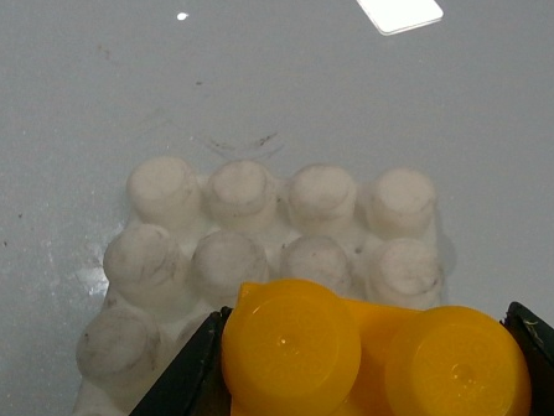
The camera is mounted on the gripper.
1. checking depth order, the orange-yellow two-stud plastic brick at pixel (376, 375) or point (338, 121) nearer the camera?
the orange-yellow two-stud plastic brick at pixel (376, 375)
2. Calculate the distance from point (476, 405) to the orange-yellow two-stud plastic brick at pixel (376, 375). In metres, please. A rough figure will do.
approximately 0.02m
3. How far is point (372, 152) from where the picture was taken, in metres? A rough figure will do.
approximately 0.23m
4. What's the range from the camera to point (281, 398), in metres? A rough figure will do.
approximately 0.08m
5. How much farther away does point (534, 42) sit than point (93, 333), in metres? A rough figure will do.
approximately 0.10m
